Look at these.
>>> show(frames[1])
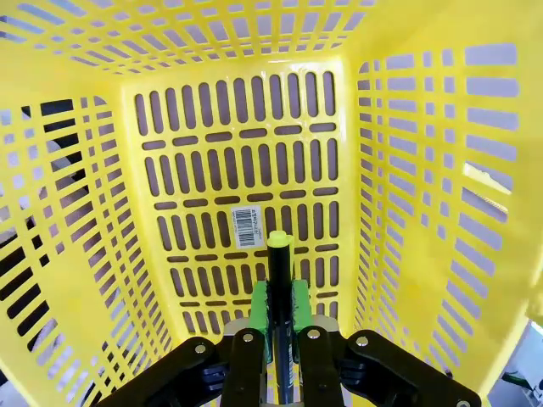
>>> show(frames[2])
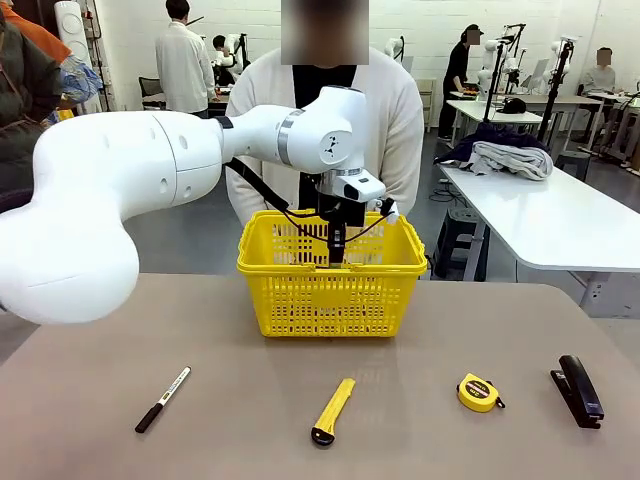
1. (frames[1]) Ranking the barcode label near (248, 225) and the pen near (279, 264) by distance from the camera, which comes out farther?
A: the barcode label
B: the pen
A
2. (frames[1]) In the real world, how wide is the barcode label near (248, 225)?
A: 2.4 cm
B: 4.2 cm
A
